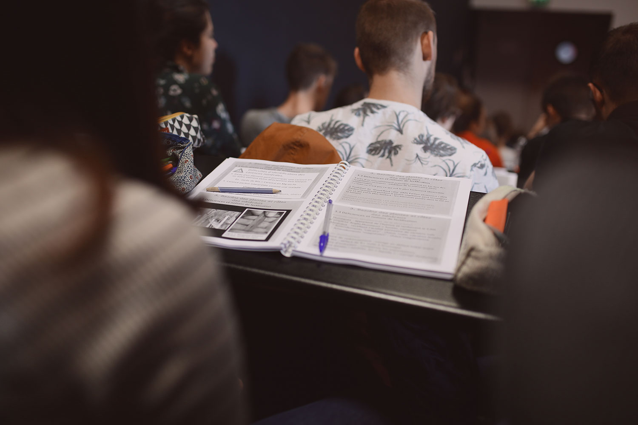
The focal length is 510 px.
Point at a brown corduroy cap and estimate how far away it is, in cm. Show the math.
Pixel: (291, 145)
Edge pixels: (252, 143), (336, 150)
Size in the image = √((336 − 252)² + (150 − 143)²) = 84 px
Actual size ≈ 15.4 cm
Distance from the camera = focal length × actual size ÷ size in the image = 510 × 15.4 ÷ 84 = 93.5 cm
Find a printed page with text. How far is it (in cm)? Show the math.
Pixel: (394, 222)
Edge pixels: (308, 230), (464, 217)
Size in the image = √((464 − 308)² + (230 − 217)²) = 157 px
Actual size ≈ 21.6 cm
Distance from the camera = focal length × actual size ÷ size in the image = 510 × 21.6 ÷ 157 = 70.2 cm
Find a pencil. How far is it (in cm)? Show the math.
Pixel: (243, 190)
Edge pixels: (206, 188), (280, 191)
Size in the image = √((280 − 206)² + (191 − 188)²) = 74 px
Actual size ≈ 11.8 cm
Distance from the camera = focal length × actual size ÷ size in the image = 510 × 11.8 ÷ 74 = 81.3 cm
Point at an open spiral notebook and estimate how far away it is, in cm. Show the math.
Pixel: (356, 217)
Edge pixels: (191, 196), (461, 227)
Size in the image = √((461 − 191)² + (227 − 196)²) = 272 px
Actual size ≈ 38.9 cm
Distance from the camera = focal length × actual size ÷ size in the image = 510 × 38.9 ÷ 272 = 72.9 cm
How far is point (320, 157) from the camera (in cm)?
92.0
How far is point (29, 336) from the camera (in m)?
0.347
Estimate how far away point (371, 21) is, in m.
1.303
